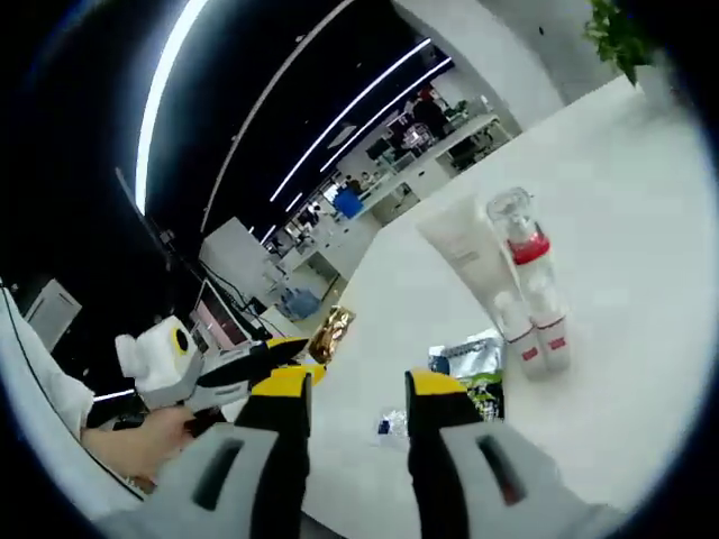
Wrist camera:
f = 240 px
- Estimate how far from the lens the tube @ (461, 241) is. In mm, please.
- Roughly 182 millimeters from the viewpoint.
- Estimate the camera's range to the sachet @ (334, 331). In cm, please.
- The sachet @ (334, 331) sits about 21.4 centimeters away.
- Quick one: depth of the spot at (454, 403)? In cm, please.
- Roughly 7.4 centimeters from the viewpoint.
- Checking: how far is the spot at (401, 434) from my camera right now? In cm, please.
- I'd say 24.2 centimeters.
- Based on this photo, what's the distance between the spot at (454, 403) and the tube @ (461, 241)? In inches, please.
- Straight line: 5.5 inches.
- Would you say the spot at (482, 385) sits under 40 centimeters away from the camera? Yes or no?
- Yes
